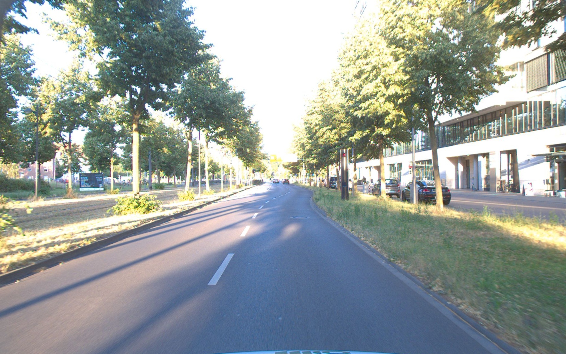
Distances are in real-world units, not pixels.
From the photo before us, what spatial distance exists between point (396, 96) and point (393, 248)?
8.72m

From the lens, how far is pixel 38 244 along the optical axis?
34.5 feet

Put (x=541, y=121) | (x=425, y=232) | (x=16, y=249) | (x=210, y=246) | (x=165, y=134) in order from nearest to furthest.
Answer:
(x=16, y=249), (x=210, y=246), (x=425, y=232), (x=541, y=121), (x=165, y=134)

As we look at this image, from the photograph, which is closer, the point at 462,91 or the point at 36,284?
the point at 36,284

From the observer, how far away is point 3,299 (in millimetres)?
6238

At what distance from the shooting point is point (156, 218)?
55.5 ft

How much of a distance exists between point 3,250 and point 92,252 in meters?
1.74

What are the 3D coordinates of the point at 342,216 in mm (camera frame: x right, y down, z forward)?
(1962, 1425, 16871)

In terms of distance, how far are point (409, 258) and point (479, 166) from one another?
41457 millimetres

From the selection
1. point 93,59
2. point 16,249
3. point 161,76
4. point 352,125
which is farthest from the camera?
point 352,125

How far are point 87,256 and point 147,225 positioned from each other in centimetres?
541

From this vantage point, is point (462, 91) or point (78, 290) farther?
point (462, 91)

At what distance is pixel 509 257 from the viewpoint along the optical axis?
8.49m

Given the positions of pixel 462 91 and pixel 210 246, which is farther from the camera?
pixel 462 91

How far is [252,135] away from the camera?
59.9 m

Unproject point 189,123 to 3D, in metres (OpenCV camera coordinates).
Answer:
(-5.90, -2.90, 28.69)

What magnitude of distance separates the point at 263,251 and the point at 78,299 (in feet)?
15.9

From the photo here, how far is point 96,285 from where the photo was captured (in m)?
7.06

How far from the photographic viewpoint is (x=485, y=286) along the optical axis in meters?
5.98

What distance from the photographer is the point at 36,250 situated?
29.7 feet

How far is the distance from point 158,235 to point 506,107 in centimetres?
3545

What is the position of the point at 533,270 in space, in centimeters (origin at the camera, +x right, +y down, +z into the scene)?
(370, 138, 716)

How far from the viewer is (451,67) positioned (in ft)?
56.8
